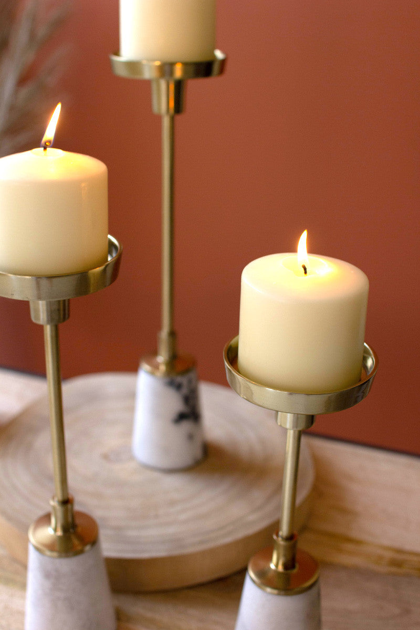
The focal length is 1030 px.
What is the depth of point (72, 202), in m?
0.584
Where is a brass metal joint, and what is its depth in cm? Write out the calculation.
Position in the image: (284, 552)
Edges: (282, 570), (286, 538)
Span in pixels = sqrt((286 - 282)^2 + (570 - 538)^2) = 32 px
True span ≈ 2.0 cm
Distance from the camera = focal length * true span / span in pixels = 1030 * 2.0 / 32 = 64.4 cm
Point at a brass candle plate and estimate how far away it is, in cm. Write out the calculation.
Position in the image: (297, 397)
Edges: (228, 383), (368, 391)
Span in pixels = sqrt((368 - 228)^2 + (391 - 383)^2) = 140 px
True span ≈ 7.6 cm
Distance from the camera = focal length * true span / span in pixels = 1030 * 7.6 / 140 = 55.9 cm
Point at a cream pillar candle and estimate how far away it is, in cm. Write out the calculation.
Position in the image: (302, 322)
Edges: (296, 254), (306, 391)
Span in pixels = sqrt((306 - 296)^2 + (391 - 254)^2) = 137 px
True span ≈ 7.4 cm
Distance from the camera = focal length * true span / span in pixels = 1030 * 7.4 / 137 = 55.6 cm
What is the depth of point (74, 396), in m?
0.976
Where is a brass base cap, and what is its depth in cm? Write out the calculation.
Position in the image: (283, 577)
Edges: (248, 570), (318, 576)
Span in pixels = sqrt((318 - 248)^2 + (576 - 570)^2) = 70 px
True span ≈ 4.4 cm
Distance from the camera = focal length * true span / span in pixels = 1030 * 4.4 / 70 = 64.7 cm
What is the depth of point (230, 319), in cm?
105.7
